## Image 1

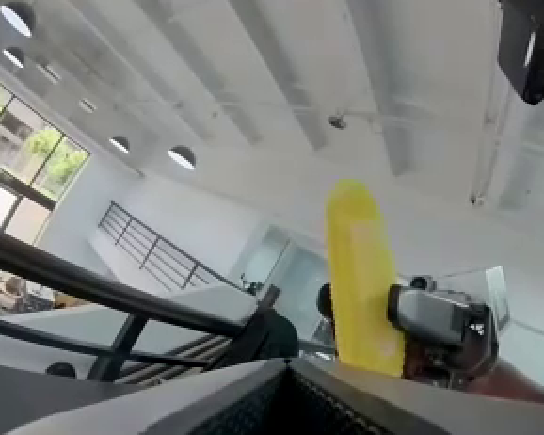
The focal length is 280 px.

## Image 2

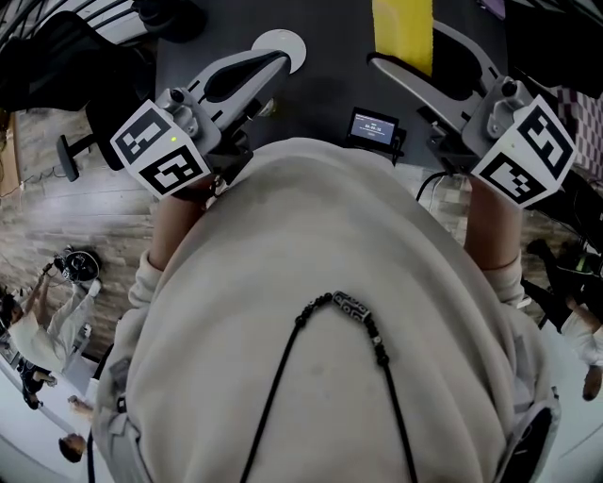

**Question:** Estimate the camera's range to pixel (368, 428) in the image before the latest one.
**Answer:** 6.4 centimeters

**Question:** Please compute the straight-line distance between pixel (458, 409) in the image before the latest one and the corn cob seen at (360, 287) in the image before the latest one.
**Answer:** 13.9 centimeters

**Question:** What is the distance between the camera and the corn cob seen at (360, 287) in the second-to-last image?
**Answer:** 19.8 centimeters

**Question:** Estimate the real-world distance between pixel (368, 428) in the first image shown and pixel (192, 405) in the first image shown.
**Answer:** 5.0 centimeters

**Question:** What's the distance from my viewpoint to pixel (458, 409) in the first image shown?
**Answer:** 6.0 centimeters

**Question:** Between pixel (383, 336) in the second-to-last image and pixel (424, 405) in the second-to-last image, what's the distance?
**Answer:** 13.5 centimeters

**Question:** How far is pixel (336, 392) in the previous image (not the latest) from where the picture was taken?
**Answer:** 8.0 centimeters

